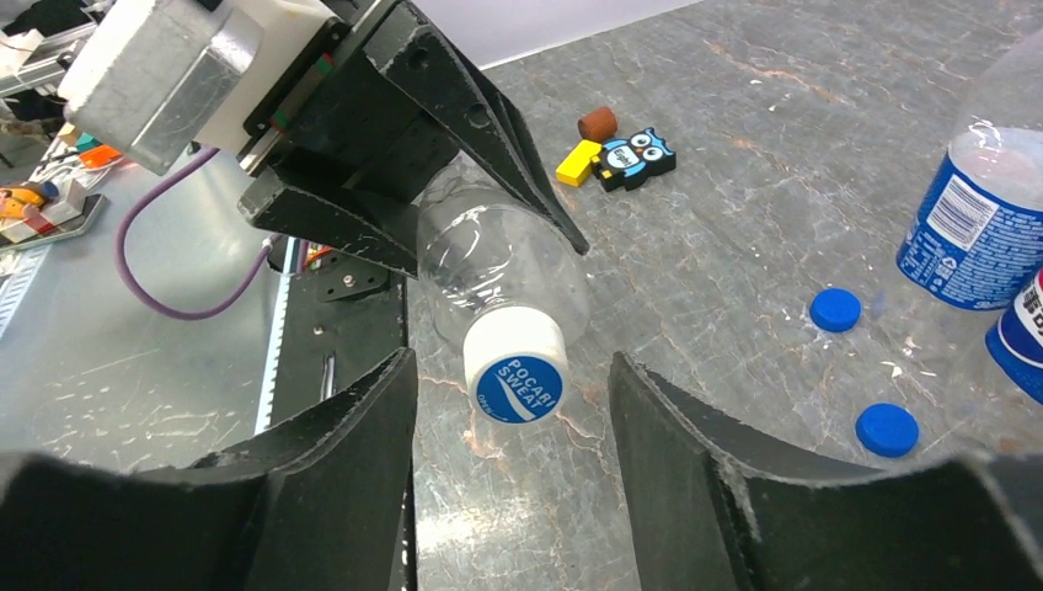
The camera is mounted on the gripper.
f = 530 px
Query: Could the robot's hand more easily wrap fully around the bottle at [501, 273] than around the white cap at [515, 363]?
Result: no
Query: Looking from the bottom of the picture upward, is the bottle at [501, 273] seen earlier than the white cap at [515, 363]?
Result: no
Query: If only a small saucer is free to put one down on, which would fit on it more easily, the white cap at [515, 363] or the bottle at [501, 273]?
Result: the white cap
